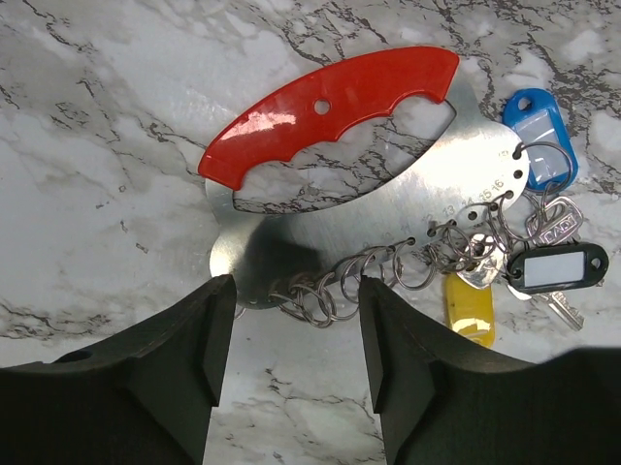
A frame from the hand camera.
Operator: Does point 579,275 lie farther from the camera than point 417,49?
Robot: yes
Operator: Compute the norm of the vector from point 275,200 to the keys at 560,227. Report lengths in centimeters. Roughly is fine.
Robot: about 14 cm
Operator: the camera and the marble table at 98,145 less than 32 cm apart?
Robot: yes
Operator: please estimate depth for the keys at 560,227
Report lengths in centimeters. Roughly is fine.
Robot: about 18 cm
Operator: Which one is closer to the lens, point 471,81 or point 21,337, in this image?
Robot: point 471,81
Operator: what is distance between the marble table at 98,145 and point 604,171
Report lengths in centimeters. Roughly is fine.
Robot: about 23 cm
Operator: What depth would a depth sensor at the camera report for point 346,203 in centimeters? Roughly is fine.
Robot: about 17 cm
